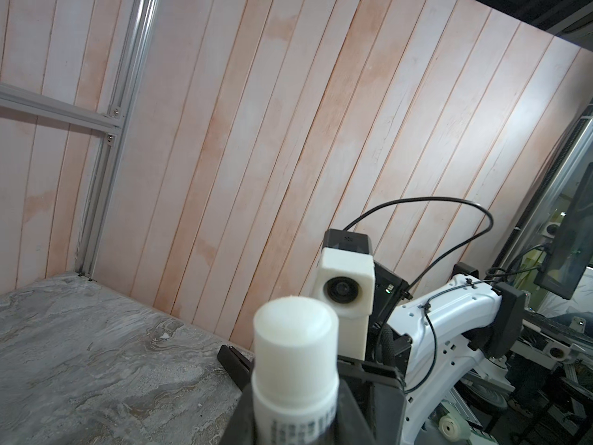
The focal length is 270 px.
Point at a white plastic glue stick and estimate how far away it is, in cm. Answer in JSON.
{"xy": [294, 376], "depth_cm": 6.8}
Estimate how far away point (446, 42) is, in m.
0.618
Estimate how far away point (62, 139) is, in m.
0.572
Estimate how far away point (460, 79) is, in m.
0.630
